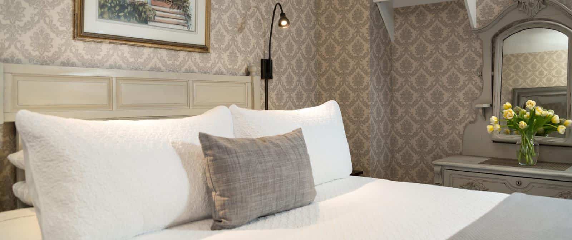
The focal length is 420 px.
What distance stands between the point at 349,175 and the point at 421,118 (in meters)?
1.27

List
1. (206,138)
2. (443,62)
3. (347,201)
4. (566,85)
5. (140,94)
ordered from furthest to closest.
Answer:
1. (443,62)
2. (566,85)
3. (140,94)
4. (347,201)
5. (206,138)

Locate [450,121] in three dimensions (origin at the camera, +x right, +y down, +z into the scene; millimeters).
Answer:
(1214, 12, 3088)

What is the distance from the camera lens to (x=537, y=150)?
2496 millimetres

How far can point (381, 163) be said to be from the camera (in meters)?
3.24

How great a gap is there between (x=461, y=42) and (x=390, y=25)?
556 mm

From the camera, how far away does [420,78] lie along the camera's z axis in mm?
3223

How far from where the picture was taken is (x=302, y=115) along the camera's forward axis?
196cm

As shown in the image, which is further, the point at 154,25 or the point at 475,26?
the point at 475,26

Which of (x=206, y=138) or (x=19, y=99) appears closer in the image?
(x=206, y=138)

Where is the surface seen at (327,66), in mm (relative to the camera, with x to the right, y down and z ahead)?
(327, -417, 3289)

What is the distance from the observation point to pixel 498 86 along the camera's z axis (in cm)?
276

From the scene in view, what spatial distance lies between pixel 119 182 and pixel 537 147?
2.36 m

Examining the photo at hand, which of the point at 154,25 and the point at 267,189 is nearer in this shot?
the point at 267,189

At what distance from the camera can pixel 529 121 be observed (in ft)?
8.09

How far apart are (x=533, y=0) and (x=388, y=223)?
202 centimetres

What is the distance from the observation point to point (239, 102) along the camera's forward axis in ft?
8.54

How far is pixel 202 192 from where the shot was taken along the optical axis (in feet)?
4.63

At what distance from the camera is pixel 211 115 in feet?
5.41

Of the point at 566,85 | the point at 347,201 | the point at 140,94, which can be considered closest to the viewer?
the point at 347,201

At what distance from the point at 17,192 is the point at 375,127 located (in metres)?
2.31

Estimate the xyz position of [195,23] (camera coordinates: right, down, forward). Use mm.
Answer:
(-516, -548, 2383)

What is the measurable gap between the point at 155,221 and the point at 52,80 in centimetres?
91
